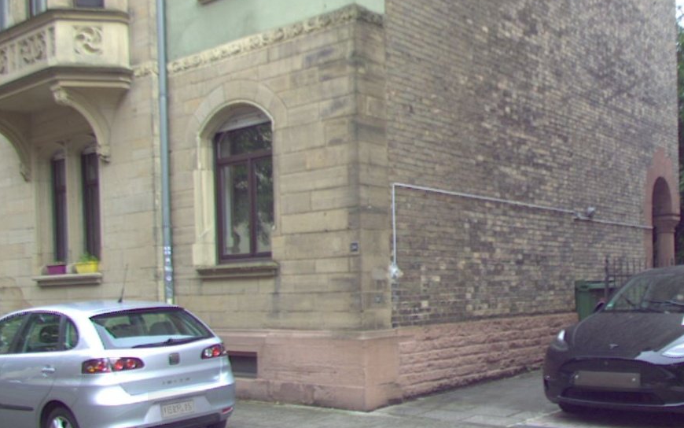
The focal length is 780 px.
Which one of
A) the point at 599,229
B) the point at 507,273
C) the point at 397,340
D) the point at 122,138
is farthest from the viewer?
the point at 599,229

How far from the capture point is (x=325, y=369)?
30.5 feet

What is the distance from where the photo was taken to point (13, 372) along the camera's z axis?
7.57 meters

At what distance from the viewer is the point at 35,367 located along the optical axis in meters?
7.32

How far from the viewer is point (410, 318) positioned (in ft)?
31.6

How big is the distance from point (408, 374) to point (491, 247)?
2.59m

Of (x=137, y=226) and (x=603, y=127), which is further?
(x=603, y=127)

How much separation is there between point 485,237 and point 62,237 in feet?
24.5

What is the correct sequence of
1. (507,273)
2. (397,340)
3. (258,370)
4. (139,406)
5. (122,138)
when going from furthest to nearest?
(122,138)
(507,273)
(258,370)
(397,340)
(139,406)

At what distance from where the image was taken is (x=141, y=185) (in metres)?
11.9

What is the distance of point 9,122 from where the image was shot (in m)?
14.0

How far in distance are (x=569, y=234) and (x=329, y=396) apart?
5.71 meters

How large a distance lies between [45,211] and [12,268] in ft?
4.05

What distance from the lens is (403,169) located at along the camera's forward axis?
32.0 feet

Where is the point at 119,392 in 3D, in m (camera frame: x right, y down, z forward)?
(-1.87, 1.49, 6.89)

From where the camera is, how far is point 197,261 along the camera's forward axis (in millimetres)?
11217

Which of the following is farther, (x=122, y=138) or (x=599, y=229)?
(x=599, y=229)

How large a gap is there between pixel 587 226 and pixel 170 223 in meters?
7.62

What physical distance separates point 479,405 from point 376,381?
48.3 inches

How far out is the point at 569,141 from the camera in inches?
513

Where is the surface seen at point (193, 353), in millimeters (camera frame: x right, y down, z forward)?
(-1358, 1272, 7466)

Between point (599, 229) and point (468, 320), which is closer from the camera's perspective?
point (468, 320)

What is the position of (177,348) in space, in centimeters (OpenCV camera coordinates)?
(-148, 120, 734)
